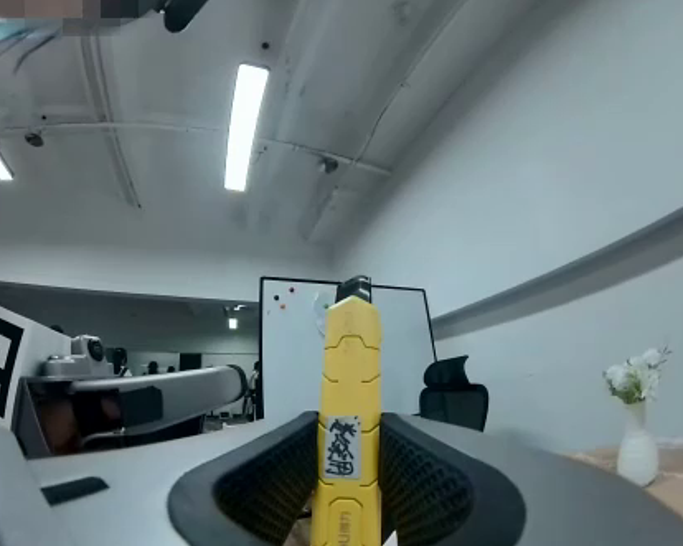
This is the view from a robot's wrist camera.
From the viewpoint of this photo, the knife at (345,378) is 0.3 feet away.
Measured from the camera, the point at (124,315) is 13.3 feet away.
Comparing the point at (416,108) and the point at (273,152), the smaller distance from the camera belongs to the point at (416,108).
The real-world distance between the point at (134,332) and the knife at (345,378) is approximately 18.9 feet.
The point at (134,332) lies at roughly 13.2 feet from the camera.
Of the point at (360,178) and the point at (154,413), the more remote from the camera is the point at (360,178).
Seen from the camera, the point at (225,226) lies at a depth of 10.7 feet.
